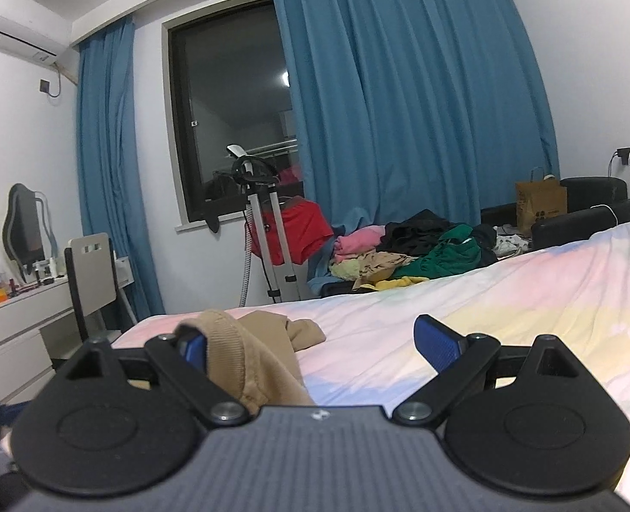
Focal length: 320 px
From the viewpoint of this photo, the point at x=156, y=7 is 1443mm away.
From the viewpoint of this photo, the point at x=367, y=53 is 1460mm away.
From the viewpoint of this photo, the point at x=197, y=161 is 1820mm away.
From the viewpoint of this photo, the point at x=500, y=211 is 1538mm away.
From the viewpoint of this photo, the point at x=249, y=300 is 1790mm away.
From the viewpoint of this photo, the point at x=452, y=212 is 1586mm away.
